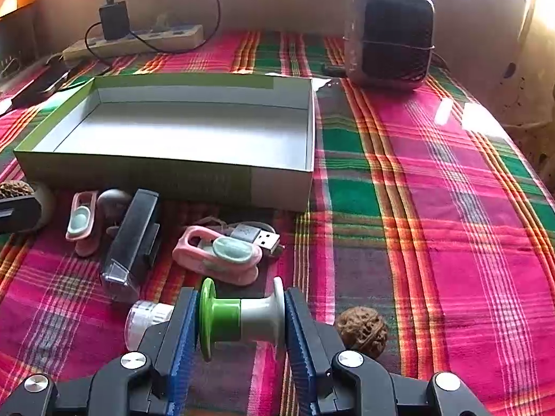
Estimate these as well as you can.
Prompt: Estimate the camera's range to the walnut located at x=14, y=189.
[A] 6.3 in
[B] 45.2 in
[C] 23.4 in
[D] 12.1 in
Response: A

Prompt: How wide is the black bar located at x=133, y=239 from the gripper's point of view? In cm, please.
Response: 2.4 cm

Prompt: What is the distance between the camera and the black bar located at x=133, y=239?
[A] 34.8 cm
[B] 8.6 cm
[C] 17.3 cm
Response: C

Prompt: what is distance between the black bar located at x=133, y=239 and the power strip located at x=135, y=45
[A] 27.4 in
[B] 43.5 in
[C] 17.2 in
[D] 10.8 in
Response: C

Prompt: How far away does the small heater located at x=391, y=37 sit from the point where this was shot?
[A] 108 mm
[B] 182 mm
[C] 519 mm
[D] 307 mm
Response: D

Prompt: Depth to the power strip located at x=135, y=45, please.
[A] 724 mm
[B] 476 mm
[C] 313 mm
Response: B

